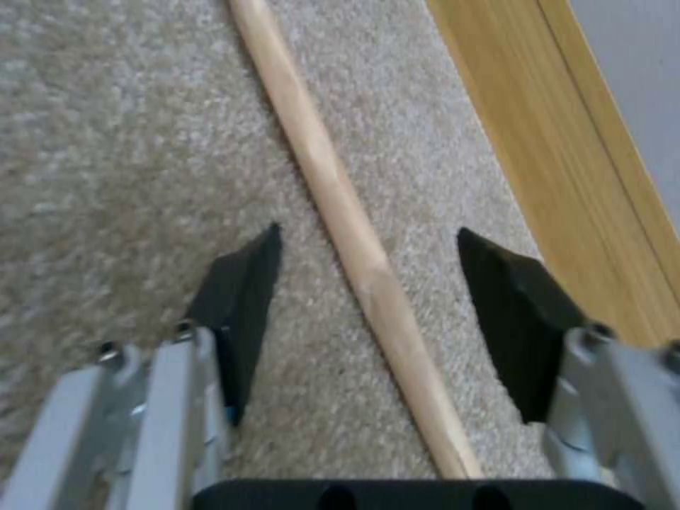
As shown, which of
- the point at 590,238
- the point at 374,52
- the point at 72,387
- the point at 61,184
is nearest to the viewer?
the point at 72,387

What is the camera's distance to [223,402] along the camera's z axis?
80 mm

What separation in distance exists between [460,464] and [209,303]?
0.386 ft

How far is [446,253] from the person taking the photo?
219mm

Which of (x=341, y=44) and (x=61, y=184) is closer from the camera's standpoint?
(x=61, y=184)

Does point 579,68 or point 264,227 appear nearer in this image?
point 264,227

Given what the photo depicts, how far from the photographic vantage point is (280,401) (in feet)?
0.384

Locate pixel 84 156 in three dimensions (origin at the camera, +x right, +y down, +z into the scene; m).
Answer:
(-0.074, -0.021, 0.099)

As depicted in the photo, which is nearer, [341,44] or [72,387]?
[72,387]

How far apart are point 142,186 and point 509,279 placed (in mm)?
111

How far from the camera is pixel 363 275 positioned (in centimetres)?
14.5

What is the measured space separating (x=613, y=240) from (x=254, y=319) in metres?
0.333

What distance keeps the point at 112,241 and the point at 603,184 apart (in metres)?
0.354

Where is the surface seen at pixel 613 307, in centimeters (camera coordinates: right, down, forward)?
(24.4, 3.5, 31.2)

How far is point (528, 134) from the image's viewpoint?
32.2 cm

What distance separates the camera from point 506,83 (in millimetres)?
324

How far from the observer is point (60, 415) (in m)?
0.061

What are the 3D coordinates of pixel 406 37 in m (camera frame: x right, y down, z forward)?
(0.053, -0.135, 0.286)

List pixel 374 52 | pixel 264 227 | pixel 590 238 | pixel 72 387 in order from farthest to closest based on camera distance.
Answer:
pixel 590 238 → pixel 374 52 → pixel 264 227 → pixel 72 387

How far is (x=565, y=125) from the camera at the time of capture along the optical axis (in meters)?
0.305

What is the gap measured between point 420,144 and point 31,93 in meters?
0.204

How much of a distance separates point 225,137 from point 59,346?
0.248 feet

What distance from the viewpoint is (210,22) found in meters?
0.147
